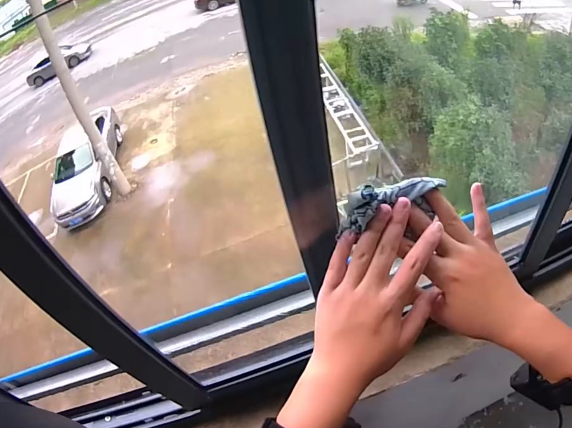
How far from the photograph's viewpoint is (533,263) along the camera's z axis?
554 millimetres

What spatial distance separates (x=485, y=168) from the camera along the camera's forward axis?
4540mm

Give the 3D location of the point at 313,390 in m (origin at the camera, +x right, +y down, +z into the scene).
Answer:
(0.019, 0.161, 0.336)

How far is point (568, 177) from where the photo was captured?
1.307ft

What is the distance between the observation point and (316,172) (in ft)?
1.10

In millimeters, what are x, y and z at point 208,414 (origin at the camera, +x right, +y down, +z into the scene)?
(-147, 325, 587)

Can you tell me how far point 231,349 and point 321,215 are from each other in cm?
40.5

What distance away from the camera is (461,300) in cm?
33.4

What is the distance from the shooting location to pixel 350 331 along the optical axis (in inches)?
13.31

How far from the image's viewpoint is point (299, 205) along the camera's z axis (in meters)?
0.36

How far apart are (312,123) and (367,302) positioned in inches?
6.38

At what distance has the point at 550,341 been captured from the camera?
301 millimetres

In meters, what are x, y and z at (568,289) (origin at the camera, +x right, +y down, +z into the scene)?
(0.507, 0.138, 0.571)

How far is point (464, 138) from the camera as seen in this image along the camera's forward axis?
480.1 centimetres
